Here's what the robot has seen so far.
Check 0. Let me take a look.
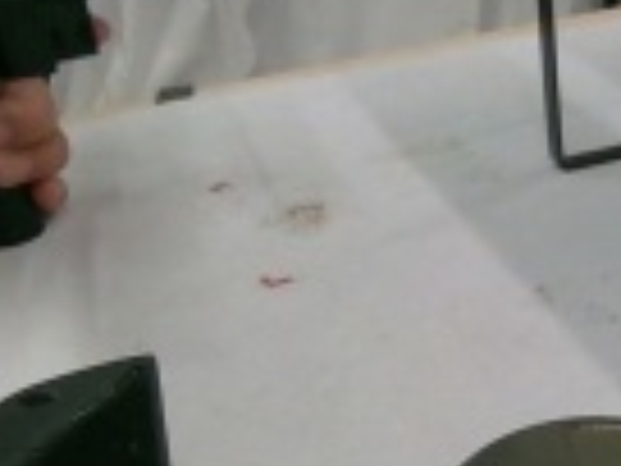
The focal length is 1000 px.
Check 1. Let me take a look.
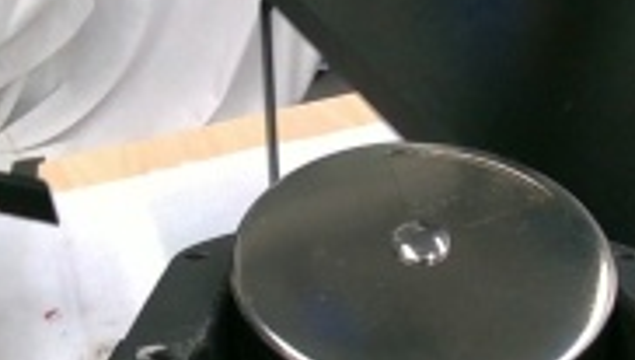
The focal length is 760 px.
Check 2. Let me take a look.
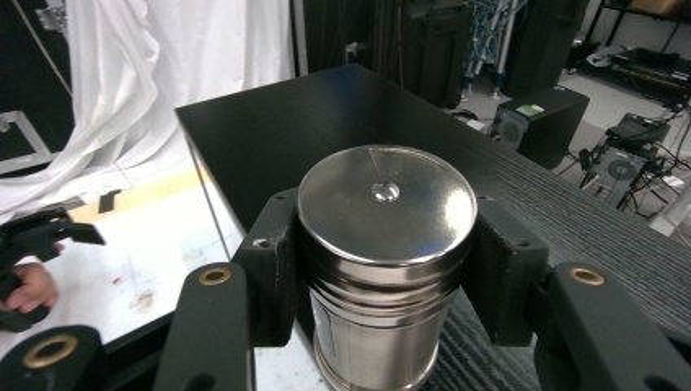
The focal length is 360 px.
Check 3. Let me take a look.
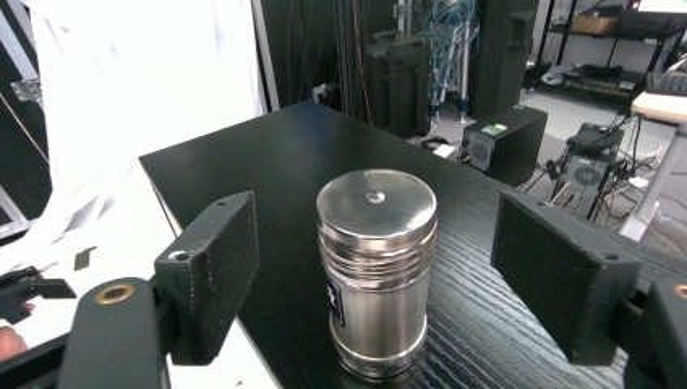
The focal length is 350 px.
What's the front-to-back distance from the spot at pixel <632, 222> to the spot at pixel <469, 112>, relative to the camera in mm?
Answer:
Something like 1068 millimetres.
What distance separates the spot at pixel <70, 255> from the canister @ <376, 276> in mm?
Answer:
669 millimetres
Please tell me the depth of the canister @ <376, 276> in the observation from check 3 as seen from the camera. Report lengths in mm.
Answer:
The canister @ <376, 276> in the observation from check 3 sits about 112 millimetres away.
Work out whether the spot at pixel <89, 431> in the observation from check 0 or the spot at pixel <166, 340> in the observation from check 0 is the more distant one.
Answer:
The spot at pixel <166, 340> in the observation from check 0 lies farther out.
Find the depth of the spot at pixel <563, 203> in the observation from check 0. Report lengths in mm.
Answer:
Close to 379 millimetres.
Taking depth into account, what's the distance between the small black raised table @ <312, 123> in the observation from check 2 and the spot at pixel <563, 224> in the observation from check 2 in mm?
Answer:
They're about 197 millimetres apart.
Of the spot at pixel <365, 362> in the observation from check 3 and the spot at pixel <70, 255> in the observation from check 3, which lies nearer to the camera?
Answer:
The spot at pixel <365, 362> in the observation from check 3.
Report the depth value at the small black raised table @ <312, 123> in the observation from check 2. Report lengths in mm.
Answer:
Somewhere near 299 millimetres.
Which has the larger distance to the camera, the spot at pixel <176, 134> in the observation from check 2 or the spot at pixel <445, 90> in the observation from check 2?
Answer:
The spot at pixel <445, 90> in the observation from check 2 is the more distant one.
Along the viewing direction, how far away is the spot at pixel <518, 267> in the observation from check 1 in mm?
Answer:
I'd say 68 millimetres.
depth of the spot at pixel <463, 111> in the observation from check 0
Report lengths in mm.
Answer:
About 491 millimetres from the camera.
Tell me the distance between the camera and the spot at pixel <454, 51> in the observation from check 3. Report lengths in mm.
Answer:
Its depth is about 2166 millimetres.
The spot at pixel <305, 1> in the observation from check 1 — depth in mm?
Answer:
301 millimetres, roughly.
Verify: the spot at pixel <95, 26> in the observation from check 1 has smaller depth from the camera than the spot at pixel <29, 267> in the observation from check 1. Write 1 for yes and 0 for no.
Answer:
0
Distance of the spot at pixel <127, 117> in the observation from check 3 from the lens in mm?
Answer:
Looks like 1562 millimetres.
